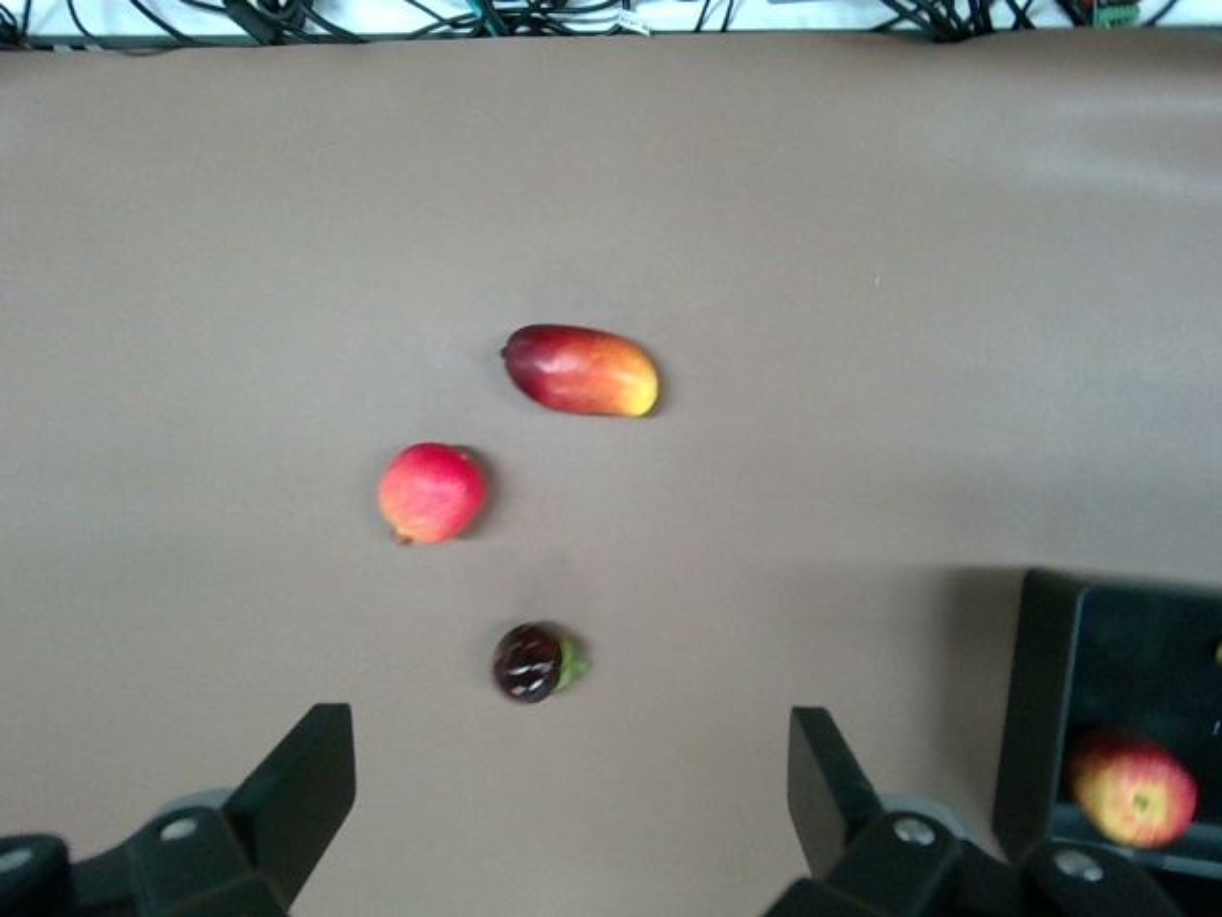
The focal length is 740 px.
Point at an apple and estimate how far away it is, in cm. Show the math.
Pixel: (1137, 788)
Endpoints: (1093, 824), (1166, 751)
Apparent size = √((1166 - 1093)² + (824 - 751)²) = 103 px
Real size ≈ 7.3 cm
Depth = focal length · real size / apparent size = 740 · 7.3 / 103 = 52.4 cm
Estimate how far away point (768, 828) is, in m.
0.607
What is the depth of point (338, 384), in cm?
63.5
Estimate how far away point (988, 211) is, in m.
0.562
